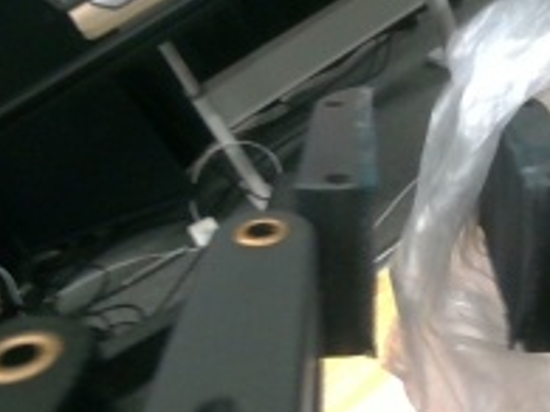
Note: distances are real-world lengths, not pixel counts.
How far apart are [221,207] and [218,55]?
43.3 cm

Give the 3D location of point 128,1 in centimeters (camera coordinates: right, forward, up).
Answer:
(-23.9, 107.4, 34.3)

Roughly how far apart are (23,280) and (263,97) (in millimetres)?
798

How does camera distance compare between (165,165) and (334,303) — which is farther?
(165,165)

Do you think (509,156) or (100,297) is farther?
(100,297)

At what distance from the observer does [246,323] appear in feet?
0.216

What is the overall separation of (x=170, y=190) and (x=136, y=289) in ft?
0.911

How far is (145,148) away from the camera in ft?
5.486

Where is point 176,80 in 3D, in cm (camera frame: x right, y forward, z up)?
(-23.2, 155.3, 30.7)

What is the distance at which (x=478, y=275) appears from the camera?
11.4cm

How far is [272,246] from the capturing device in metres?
0.078

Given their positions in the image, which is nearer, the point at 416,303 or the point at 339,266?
the point at 339,266

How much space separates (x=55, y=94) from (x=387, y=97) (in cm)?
116.4

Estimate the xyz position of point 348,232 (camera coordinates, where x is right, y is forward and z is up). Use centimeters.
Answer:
(1.1, 8.7, -0.4)

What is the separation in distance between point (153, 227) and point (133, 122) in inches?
13.75

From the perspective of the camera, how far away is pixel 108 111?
1600 mm

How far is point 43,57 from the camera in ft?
5.148

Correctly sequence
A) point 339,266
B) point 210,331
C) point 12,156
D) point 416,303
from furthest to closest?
point 12,156
point 416,303
point 339,266
point 210,331

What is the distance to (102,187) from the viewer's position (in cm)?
174.8

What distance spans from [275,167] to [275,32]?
36.6 centimetres

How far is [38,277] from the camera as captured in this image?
1837mm

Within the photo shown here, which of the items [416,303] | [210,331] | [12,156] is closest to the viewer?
[210,331]

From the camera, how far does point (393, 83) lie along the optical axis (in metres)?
1.907
